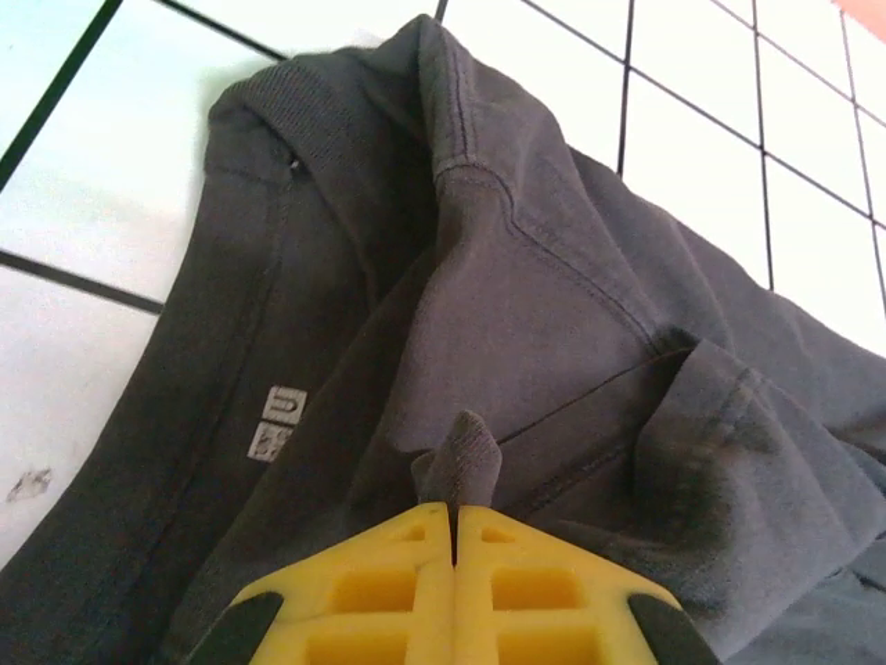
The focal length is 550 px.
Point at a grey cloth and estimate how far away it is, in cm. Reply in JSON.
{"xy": [505, 333], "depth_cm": 16.3}
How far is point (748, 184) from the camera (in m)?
0.291
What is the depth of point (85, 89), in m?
0.157
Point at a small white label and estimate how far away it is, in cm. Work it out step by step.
Position in the image: (272, 437)
Opposite edges: (263, 461), (276, 424)
Apparent span = sqrt((276 - 263)^2 + (461 - 424)^2) = 39 px
Real span ≈ 1.0 cm
Depth = focal length * real span / apparent span = 550 * 1.0 / 39 = 14.1 cm
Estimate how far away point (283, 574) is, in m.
0.069
